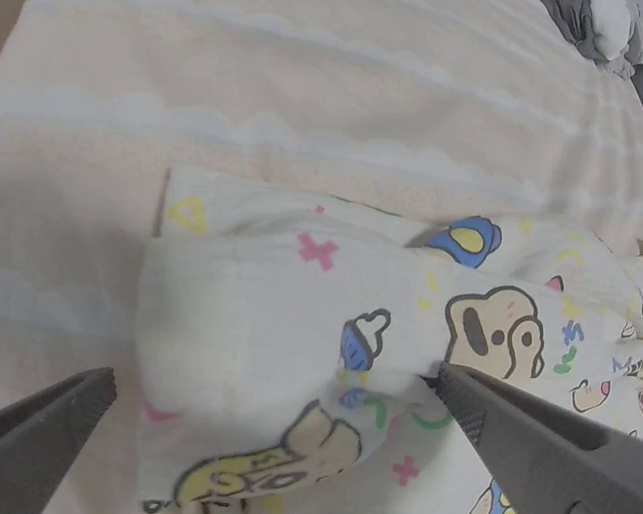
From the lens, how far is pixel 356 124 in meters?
0.156

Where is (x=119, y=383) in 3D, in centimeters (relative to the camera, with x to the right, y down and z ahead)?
(-6.0, 4.1, 9.2)

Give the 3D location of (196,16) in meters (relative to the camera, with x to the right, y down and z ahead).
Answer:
(-0.061, -0.121, 0.137)

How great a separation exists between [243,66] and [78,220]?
0.100m

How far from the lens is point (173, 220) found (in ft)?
0.346

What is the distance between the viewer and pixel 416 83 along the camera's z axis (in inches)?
7.31

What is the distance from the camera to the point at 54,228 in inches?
3.71

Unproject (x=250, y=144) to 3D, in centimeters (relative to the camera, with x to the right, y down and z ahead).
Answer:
(-2.8, -4.5, 13.0)

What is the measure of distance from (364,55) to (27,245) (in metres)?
0.190

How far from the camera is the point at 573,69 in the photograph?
0.324 meters

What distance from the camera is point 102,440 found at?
8.6 centimetres

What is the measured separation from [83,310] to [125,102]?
3.26 inches

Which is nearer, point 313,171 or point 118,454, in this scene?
point 118,454

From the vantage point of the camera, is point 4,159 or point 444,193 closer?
point 4,159

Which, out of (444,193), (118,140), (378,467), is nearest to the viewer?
(378,467)

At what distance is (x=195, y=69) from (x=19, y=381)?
139mm

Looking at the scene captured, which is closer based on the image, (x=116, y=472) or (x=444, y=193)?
(x=116, y=472)

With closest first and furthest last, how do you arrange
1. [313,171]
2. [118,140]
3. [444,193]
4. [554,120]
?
[118,140]
[313,171]
[444,193]
[554,120]

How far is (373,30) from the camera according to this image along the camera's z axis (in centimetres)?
18.6

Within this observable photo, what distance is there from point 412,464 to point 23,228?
0.462 ft

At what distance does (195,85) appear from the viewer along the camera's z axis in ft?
0.417

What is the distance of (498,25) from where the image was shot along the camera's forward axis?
10.50 inches

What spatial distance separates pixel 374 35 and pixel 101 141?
171mm
